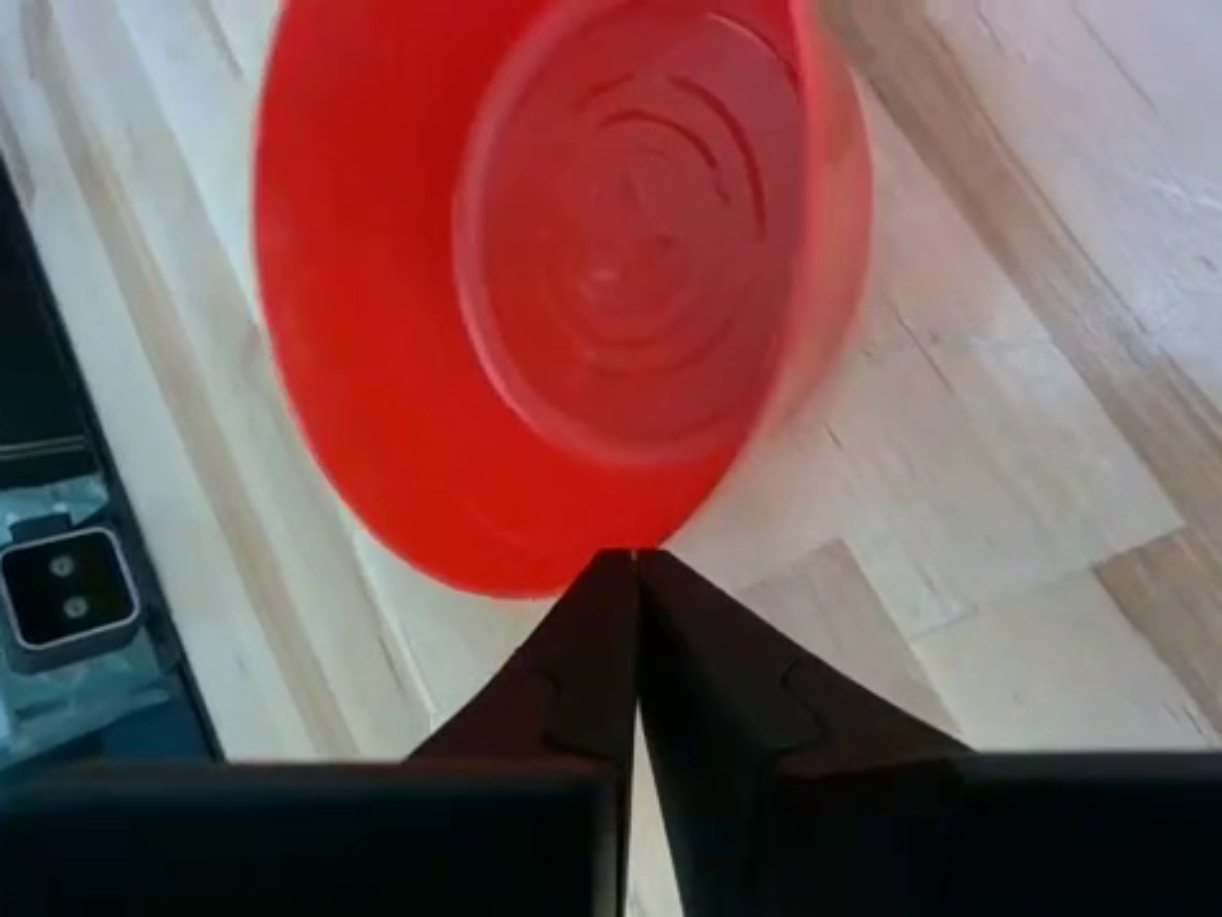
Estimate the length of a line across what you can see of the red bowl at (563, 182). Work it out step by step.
True size ≈ 10.7 cm
Edges: (263, 298), (856, 298)
Size in the image = 856 - 263 = 593 px
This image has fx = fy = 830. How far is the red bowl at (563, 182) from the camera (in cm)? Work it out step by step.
Depth = focal length · true size / size in the image = 830 · 10.7 / 593 = 15.0 cm
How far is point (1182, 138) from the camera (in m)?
0.103
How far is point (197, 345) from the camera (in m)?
0.291
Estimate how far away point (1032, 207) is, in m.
0.115
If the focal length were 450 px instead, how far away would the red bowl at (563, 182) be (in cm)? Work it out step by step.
Depth = focal length · true size / size in the image = 450 · 10.7 / 593 = 8.1 cm
